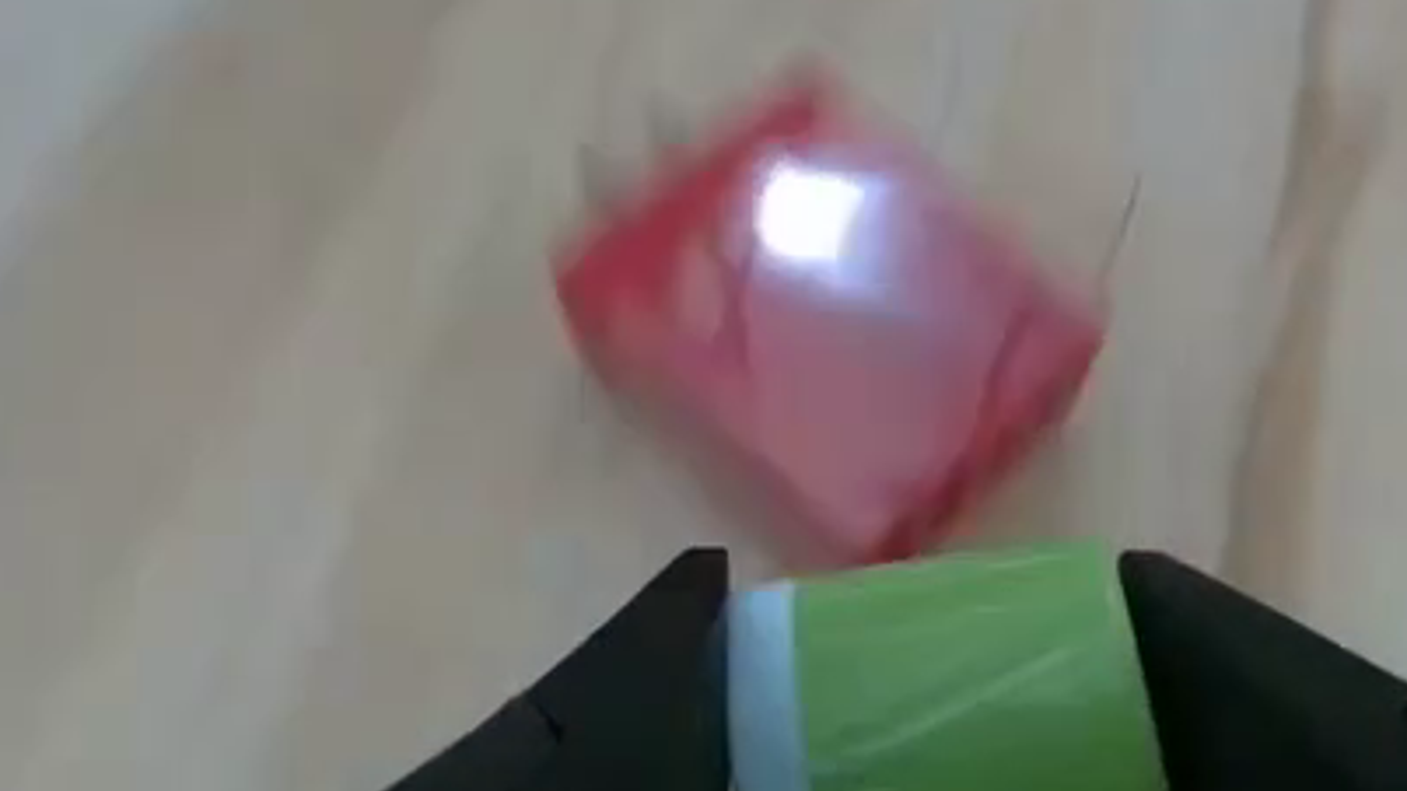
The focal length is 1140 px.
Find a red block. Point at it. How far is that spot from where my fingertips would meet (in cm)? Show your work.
Where the fingertips would meet: at (922, 591), depth ~ 11.0 cm
Red block: at (796, 295), depth ~ 13.7 cm
Ahead = object depth - fingertip depth = 13.7 - 11.0 = 2.7 cm
Right of the fingertips ~ -1.3 cm
Down from the fingertips ~ -3.1 cm
Total distance = sqrt(ahead**2 + right**2 + down**2) = sqrt(2.7**2 + (-1.3)**2 + (-3.1)**2) = 4.3 cm
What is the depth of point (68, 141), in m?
0.178
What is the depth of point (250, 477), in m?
0.155
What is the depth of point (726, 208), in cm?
14.3
